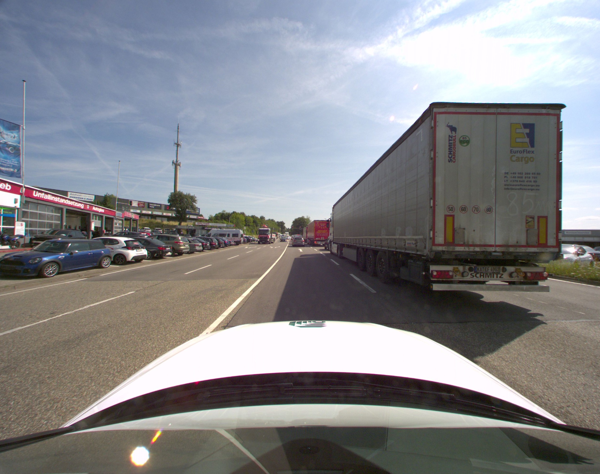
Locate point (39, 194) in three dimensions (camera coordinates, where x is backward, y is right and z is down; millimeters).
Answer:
(-18000, -21182, -3271)

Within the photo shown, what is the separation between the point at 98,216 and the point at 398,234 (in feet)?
124

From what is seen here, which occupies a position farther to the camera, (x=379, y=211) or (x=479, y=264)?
(x=379, y=211)

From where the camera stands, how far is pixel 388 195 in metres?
6.50

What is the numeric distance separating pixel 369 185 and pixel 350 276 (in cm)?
342

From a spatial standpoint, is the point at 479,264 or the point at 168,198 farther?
the point at 168,198

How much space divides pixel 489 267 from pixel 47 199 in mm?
29378

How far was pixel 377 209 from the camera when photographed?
7452 mm

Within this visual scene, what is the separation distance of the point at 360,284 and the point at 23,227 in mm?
23452

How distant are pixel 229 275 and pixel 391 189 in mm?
6836

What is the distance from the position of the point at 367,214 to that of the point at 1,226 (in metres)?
24.4

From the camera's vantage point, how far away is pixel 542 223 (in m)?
4.39

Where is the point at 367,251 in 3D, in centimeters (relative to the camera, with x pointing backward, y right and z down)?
(-898, 251, 64)

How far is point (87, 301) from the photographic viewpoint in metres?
5.73

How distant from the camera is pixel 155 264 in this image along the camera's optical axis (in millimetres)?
13241

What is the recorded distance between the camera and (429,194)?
442 cm

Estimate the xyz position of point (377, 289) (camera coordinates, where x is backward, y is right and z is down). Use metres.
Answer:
(-6.30, 2.07, 1.49)

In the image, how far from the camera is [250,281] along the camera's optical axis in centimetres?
777

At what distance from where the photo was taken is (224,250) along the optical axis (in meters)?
26.1

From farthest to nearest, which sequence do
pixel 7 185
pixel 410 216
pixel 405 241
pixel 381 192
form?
1. pixel 7 185
2. pixel 381 192
3. pixel 405 241
4. pixel 410 216

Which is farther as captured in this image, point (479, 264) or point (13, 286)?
point (13, 286)

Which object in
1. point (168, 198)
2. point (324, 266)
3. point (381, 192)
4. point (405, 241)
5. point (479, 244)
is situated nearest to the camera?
point (479, 244)

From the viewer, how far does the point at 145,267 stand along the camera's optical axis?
12.0 metres
